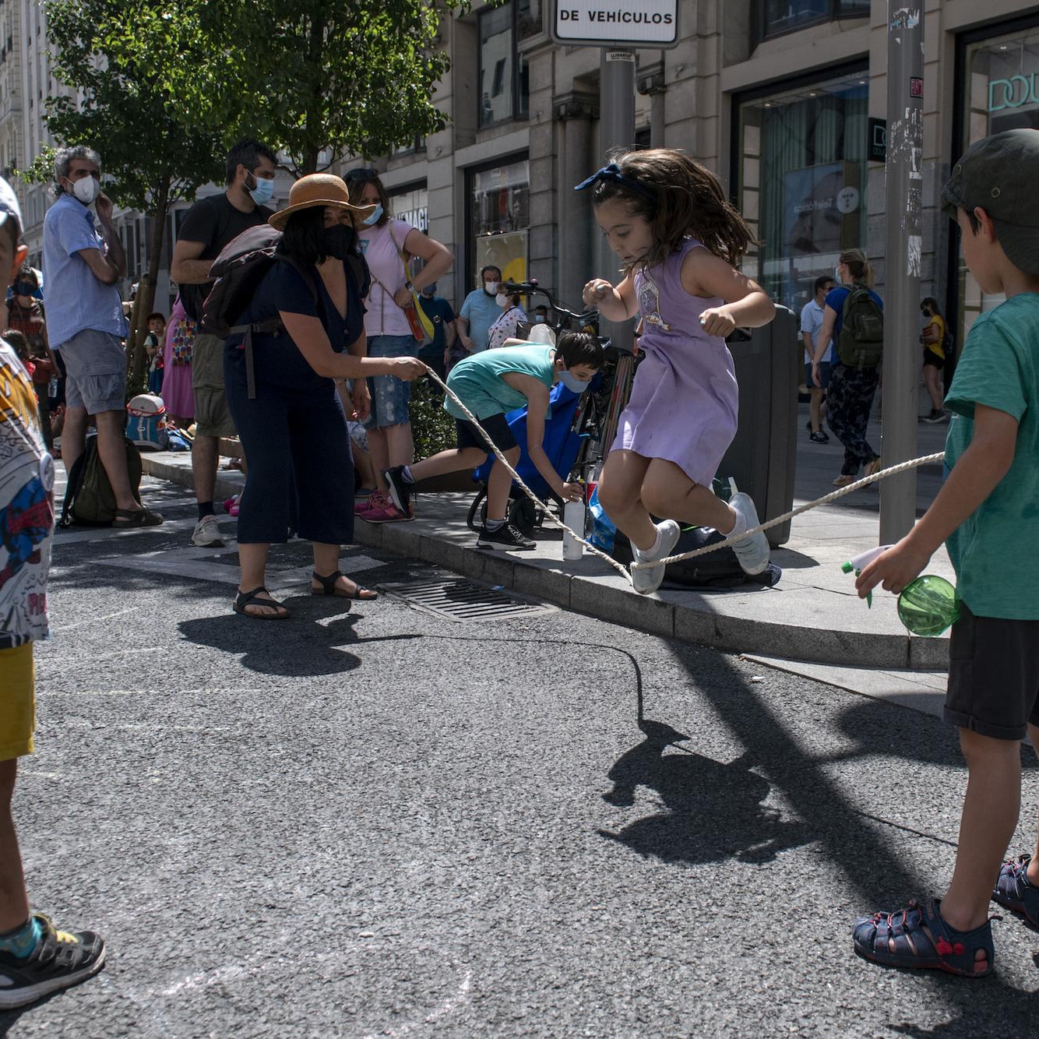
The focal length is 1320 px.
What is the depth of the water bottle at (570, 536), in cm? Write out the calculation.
Edge pixels: (575, 501), (572, 560)
True size: about 26.2 cm
Size in pixels = sqrt((575 - 572)^2 + (560 - 501)^2) = 59 px
Distance from the camera = focal length * true size / size in pixels = 1320 * 26.2 / 59 = 586.2 cm
